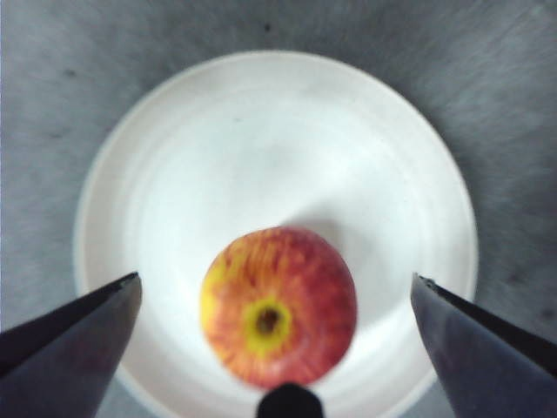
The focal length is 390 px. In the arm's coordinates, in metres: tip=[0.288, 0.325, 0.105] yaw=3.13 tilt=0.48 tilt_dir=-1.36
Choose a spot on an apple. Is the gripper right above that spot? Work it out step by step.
Apple: pixel (279, 305)
Going straight down, the gripper lands at: (291, 278)
Gap right in the image: about -0.005 m
Gap up in the image: about -0.011 m
Image right, in the arm's axes = (cos(yaw), sin(yaw)) = (cos(3.13), sin(3.13)) = (-1.000, 0.012)
Image up, in the arm's axes = (-sin(yaw), cos(yaw)) = (-0.012, -1.000)
Move = gap right * image right + gap up * image up = -0.005 * (-1.000, 0.012) + (-0.011) * (-0.012, -1.000) = (0.005, 0.011) m
New position = tip + move = (0.288, 0.325) + (0.005, 0.011) = (0.293, 0.336) m
Length of the move = sqrt(0.005^2 + 0.011^2) = 0.012 m
Lined up (within 0.02 m)? 0.012 < 0.02, so yes
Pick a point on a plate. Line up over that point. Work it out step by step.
Plate: pixel (260, 131)
Going straight down, the gripper lands at: (291, 278)
Gap right in the image: about -0.023 m
Gap up in the image: about 0.076 m
Image right, in the arm's axes = (cos(yaw), sin(yaw)) = (cos(3.13), sin(3.13)) = (-1.000, 0.012)
Image up, in the arm's axes = (-sin(yaw), cos(yaw)) = (-0.012, -1.000)
Move = gap right * image right + gap up * image up = -0.023 * (-1.000, 0.012) + 0.076 * (-0.012, -1.000) = (0.022, -0.076) m
New position = tip + move = (0.288, 0.325) + (0.022, -0.076) = (0.310, 0.249) m
Length of the move = sqrt(0.022^2 + (-0.076)^2) = 0.079 m
Lined up before the move (within 0.02 m)? 0.079 >= 0.02, so no
